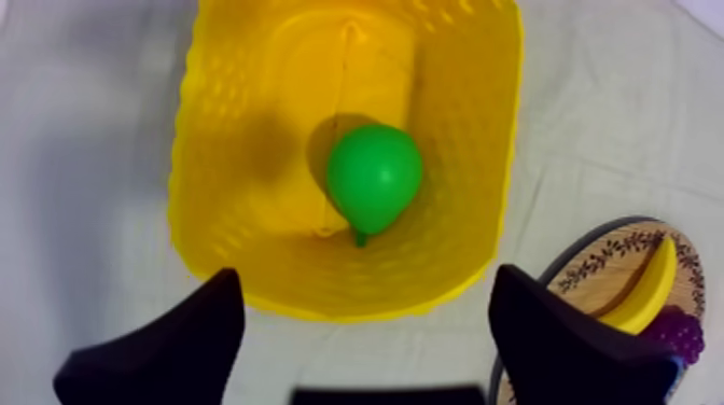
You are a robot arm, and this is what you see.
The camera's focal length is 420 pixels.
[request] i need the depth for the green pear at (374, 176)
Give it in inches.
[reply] 10.5 in.
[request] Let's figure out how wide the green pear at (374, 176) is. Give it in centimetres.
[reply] 6.8 cm.
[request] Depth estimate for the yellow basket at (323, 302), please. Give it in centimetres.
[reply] 23.1 cm.
